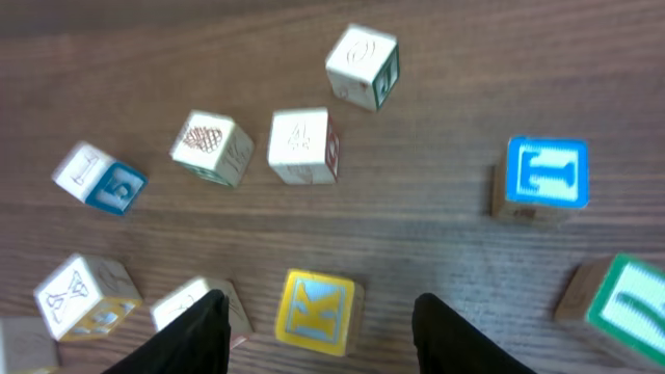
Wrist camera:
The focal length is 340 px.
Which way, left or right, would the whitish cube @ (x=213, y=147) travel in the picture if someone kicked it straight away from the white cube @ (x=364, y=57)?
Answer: left
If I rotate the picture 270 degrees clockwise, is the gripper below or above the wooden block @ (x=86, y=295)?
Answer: above
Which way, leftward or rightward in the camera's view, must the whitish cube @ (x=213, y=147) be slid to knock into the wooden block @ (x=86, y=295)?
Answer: leftward
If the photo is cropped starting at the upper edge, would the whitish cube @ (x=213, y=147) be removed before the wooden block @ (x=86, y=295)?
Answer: yes
